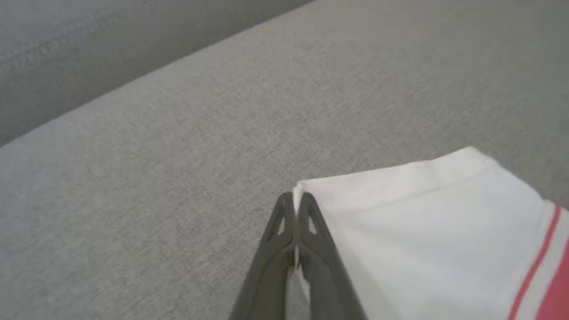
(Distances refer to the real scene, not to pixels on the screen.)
Pixel 375,52 lies at a distance from pixel 442,301 of about 174 millimeters.
Taking pixel 242,127 as the reference, pixel 375,52 is farther away by 40 millimeters.
In this image, the depth of pixel 157,225 is roughly 133 millimeters.
The estimated depth of pixel 442,301 from the camera is 111 millimeters.
From the camera, pixel 475,50 is more distant than pixel 556,207 by 79 millimeters.
The distance separating pixel 475,50 and pixel 6,20 is roughly 406 millimeters.
In this image, the depth of pixel 6,20 is roughly 236 millimeters.
